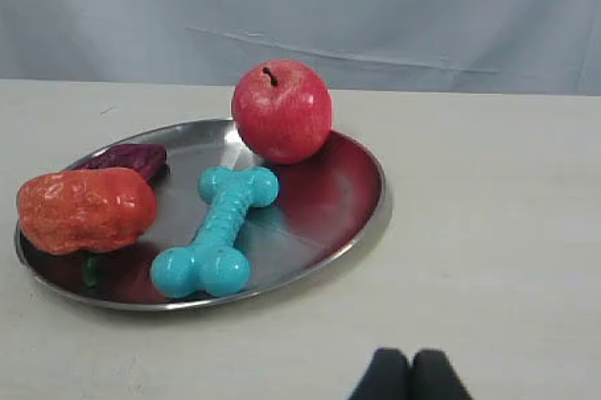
The range from the camera to the turquoise bone is 0.434 metres.
The distance from the turquoise bone at (x=219, y=234) to the red apple at (x=280, y=111) is 0.128 metres.
A grasp on the red apple requires a jaw opening of about 0.080 metres.
Given the round silver plate and the orange lumpy toy, the farther one from the lens is the round silver plate.
The red apple sits 0.513 metres from the camera.
The segment joining the orange lumpy toy at (x=86, y=209) and the round silver plate at (x=341, y=209) has a length of 0.174 metres.
